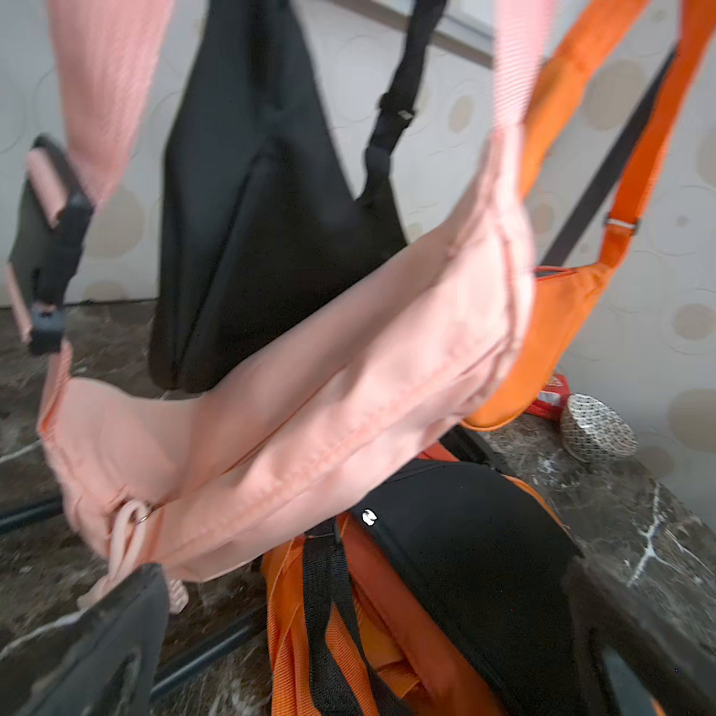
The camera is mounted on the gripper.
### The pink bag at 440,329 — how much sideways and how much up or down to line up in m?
0.028 right, 0.029 up

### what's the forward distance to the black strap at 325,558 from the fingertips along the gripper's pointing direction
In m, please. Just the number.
0.159

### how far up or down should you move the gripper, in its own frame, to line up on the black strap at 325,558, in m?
0.194 down

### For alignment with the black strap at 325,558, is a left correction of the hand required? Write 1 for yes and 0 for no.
1

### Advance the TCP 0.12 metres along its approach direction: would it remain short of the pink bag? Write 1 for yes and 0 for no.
0

